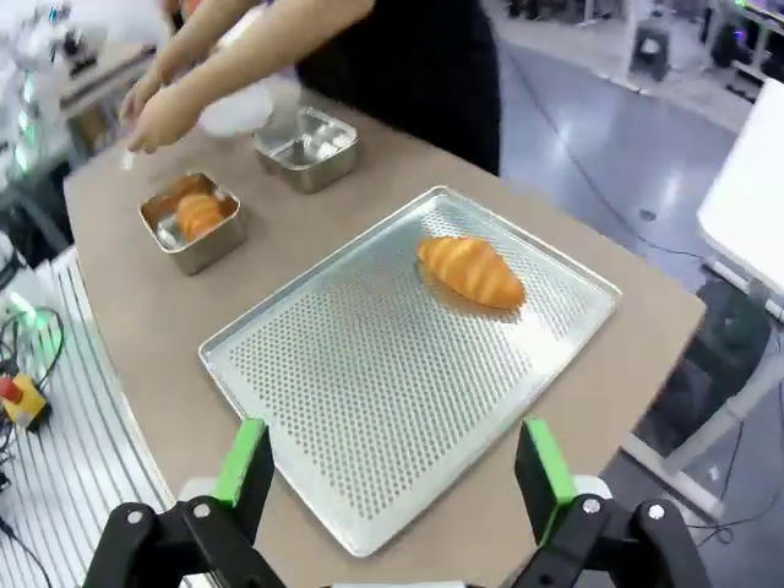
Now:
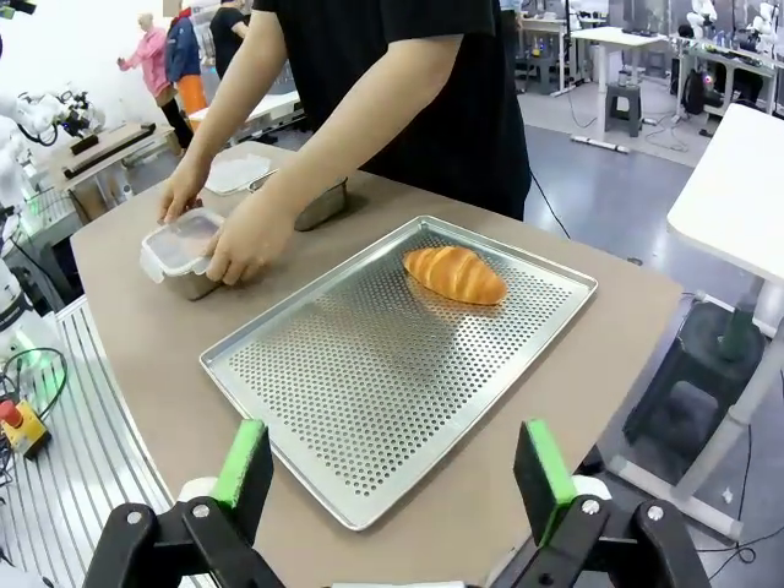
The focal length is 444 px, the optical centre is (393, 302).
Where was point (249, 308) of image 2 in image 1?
[248, 289]
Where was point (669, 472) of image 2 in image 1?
[661, 443]
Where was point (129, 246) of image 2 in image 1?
[123, 200]
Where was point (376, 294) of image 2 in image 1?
[386, 283]
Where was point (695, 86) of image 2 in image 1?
[726, 39]
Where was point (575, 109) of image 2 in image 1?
[600, 44]
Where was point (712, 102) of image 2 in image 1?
[742, 58]
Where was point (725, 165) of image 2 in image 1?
[761, 155]
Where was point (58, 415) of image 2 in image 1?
[57, 383]
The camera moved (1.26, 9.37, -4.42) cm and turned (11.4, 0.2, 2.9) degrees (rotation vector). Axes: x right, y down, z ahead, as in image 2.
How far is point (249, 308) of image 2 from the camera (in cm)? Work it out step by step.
Match in image 1: (248, 289)
Lens distortion: small
With the camera's turn undone = (248, 289) rotated by (-11.4, -0.2, -2.9) degrees = (246, 386)
Disparity in y = 386 − 308 = 78 px
Pixels from centre = 386 − 302 = 84 px
Depth = (focal length × move down − pixels from centre × move ahead) / disparity = (444 × 9.37 − 84 × (-4.42)) / 78 = (4160.28 − (-371.28)) / 78 = 4531.56 / 78 = 58.1 cm
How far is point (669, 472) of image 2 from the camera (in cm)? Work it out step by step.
Match in image 1: (661, 443)
Lens distortion: too large to triangulate
Estimated depth ≈ 109.5 cm
